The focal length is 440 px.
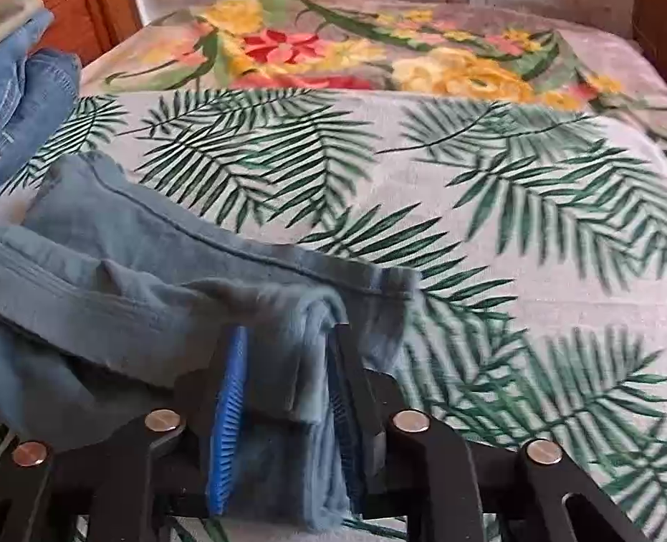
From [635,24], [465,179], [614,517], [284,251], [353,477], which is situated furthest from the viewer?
[635,24]

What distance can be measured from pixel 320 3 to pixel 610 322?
4.038 feet

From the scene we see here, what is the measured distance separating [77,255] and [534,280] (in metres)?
0.212

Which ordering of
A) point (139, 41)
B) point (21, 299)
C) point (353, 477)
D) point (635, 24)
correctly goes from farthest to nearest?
1. point (635, 24)
2. point (139, 41)
3. point (21, 299)
4. point (353, 477)

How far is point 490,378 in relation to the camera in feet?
0.564

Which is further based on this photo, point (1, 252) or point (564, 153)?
point (564, 153)

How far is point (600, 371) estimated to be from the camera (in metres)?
0.167

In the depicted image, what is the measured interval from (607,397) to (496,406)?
0.053 metres

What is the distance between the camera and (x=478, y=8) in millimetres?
1100

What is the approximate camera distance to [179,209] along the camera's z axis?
0.750 feet

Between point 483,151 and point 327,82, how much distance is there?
2.236 feet

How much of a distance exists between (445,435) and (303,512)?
77 mm

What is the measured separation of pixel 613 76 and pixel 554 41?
0.679 feet

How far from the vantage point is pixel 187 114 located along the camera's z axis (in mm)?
317

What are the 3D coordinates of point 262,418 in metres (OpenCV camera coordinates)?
(-0.022, 0.047, 0.134)

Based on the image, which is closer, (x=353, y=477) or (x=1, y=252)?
(x=353, y=477)

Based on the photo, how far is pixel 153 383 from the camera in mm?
143

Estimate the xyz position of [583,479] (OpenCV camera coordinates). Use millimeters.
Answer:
(44, 37, 62)

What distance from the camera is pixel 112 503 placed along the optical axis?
0.054 m

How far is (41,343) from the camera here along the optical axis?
0.154m

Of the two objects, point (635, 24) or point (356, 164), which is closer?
point (356, 164)

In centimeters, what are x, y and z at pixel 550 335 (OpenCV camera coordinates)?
(9.8, 3.1, 18.1)

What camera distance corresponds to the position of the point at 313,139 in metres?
0.281
